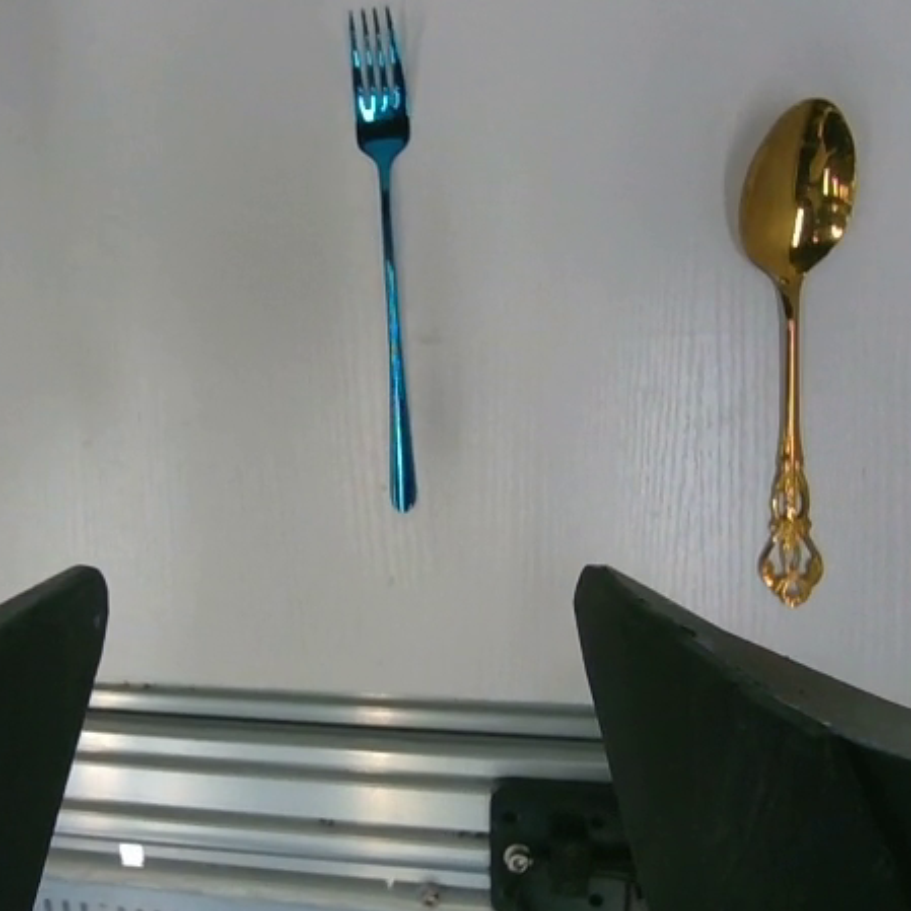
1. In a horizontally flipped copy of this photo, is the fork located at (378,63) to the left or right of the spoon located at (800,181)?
Right
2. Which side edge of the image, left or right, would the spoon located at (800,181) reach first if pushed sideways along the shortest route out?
Right
